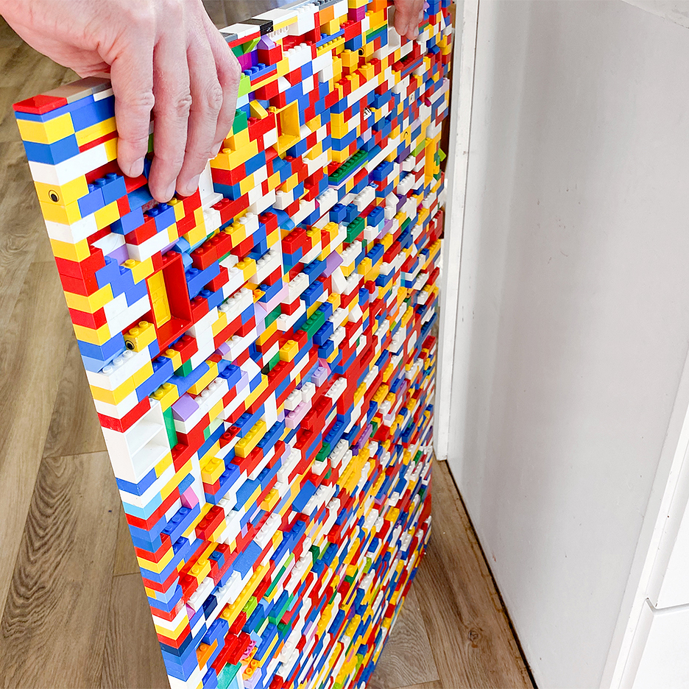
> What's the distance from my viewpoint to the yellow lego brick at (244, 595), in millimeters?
678 millimeters
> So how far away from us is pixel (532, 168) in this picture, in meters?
0.885 meters
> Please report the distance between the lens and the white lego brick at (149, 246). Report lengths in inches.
20.1 inches
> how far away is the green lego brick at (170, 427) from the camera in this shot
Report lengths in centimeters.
56.8 centimeters
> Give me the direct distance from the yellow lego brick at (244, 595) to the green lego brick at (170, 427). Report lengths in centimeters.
15.8 centimeters
